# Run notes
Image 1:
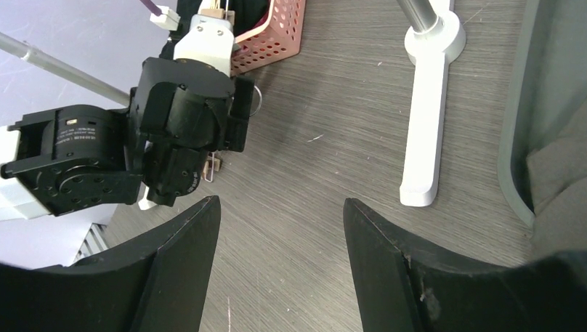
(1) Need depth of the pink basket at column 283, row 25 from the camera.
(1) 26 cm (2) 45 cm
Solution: (2)
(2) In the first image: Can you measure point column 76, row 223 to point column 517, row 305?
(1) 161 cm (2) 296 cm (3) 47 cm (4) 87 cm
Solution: (4)
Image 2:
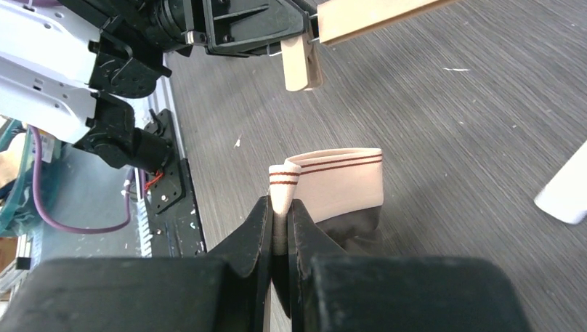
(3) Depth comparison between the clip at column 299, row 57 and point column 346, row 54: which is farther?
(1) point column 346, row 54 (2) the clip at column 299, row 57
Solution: (1)
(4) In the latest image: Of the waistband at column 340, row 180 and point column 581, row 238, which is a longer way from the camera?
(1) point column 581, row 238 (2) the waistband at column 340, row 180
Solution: (1)
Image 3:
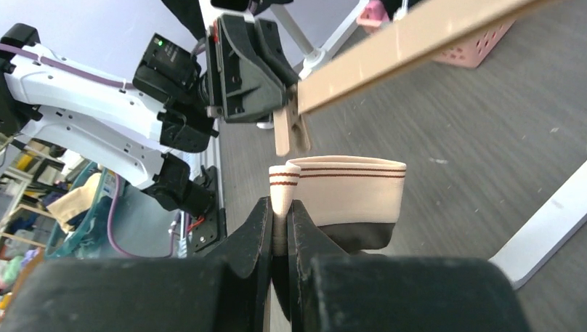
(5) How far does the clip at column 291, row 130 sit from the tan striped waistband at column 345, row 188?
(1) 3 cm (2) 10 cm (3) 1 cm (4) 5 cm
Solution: (2)
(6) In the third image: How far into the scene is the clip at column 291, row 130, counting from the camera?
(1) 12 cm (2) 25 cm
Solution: (2)
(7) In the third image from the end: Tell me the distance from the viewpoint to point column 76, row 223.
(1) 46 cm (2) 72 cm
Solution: (2)
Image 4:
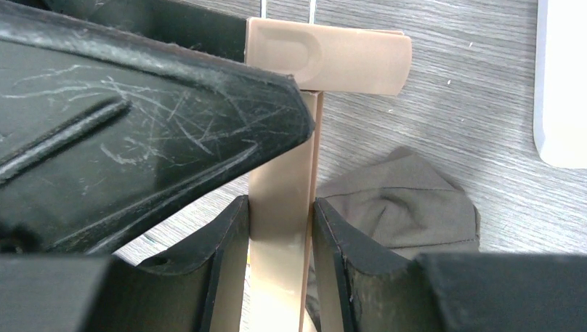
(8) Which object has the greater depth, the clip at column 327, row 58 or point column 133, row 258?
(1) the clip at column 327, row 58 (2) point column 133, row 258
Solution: (2)
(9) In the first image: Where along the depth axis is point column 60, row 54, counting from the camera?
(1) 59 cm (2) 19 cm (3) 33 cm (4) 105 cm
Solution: (1)
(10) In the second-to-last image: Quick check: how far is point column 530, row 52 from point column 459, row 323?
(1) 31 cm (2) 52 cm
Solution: (2)
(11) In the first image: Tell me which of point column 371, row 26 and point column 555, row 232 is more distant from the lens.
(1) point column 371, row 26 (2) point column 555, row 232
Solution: (1)
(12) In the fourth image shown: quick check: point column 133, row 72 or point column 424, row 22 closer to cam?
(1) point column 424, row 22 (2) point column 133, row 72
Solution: (2)
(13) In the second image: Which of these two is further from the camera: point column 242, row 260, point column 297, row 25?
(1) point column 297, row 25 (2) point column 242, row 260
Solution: (1)
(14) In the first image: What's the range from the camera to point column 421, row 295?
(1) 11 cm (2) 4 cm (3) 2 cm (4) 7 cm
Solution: (4)
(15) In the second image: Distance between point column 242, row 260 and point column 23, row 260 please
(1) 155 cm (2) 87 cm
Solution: (2)
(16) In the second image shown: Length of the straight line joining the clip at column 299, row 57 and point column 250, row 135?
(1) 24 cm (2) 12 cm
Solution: (1)
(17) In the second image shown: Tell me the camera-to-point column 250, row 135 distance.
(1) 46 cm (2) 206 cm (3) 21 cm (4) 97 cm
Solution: (1)
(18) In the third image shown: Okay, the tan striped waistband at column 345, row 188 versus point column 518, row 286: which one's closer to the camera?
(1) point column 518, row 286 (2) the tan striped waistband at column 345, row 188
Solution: (2)
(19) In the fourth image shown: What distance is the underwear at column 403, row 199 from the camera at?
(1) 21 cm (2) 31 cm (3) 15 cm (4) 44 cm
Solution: (1)
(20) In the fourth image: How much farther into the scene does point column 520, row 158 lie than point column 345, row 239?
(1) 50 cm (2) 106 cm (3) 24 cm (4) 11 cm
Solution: (4)
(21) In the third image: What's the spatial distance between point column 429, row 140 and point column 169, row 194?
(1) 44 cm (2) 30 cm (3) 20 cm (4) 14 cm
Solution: (1)
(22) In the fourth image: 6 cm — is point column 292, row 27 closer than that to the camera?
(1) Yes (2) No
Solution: (2)
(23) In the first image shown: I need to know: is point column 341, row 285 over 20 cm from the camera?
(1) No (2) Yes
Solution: (2)
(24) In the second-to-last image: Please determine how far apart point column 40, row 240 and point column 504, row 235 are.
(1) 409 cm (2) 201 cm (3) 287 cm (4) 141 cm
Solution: (1)
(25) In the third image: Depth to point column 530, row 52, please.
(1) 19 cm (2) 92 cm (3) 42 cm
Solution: (3)
